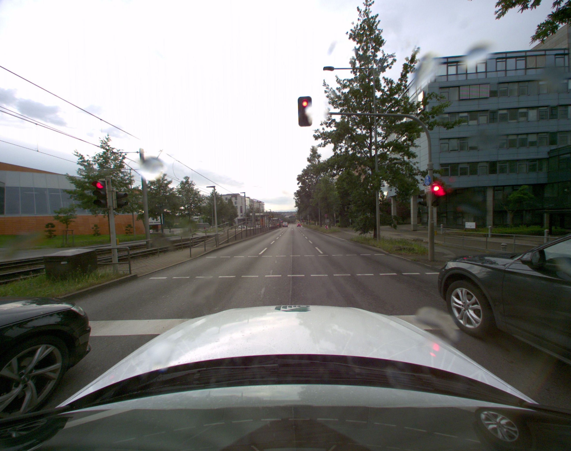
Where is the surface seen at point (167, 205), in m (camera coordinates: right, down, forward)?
(-25.15, -3.86, 44.09)

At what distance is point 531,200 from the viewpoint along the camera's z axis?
29175 mm

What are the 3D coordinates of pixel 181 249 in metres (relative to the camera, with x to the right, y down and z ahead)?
(-7.46, 1.72, 14.75)

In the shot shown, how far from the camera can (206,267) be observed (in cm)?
789

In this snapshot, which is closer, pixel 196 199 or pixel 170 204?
pixel 170 204

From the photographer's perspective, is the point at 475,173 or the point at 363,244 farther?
the point at 475,173

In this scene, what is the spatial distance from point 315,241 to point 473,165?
30.2m

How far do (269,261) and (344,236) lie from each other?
55.2ft

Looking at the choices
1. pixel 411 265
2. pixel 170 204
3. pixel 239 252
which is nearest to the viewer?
pixel 411 265

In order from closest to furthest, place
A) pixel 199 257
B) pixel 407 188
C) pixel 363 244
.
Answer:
pixel 199 257 → pixel 407 188 → pixel 363 244

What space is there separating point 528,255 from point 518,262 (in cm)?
11

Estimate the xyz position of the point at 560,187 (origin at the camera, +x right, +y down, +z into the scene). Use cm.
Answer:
(3675, -492, 2902)

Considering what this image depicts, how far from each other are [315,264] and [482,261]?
224 inches

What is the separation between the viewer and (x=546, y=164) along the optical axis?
1129 inches

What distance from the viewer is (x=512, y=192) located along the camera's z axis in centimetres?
2632

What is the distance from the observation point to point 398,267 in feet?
23.8

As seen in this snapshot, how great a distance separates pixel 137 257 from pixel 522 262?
14246 millimetres

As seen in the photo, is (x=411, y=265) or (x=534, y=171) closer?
(x=411, y=265)

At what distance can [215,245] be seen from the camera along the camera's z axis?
50.5ft

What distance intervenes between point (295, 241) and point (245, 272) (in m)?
11.8

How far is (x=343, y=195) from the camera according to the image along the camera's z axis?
48912 millimetres

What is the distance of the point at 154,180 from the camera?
136 ft

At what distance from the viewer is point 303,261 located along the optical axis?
8.89 metres
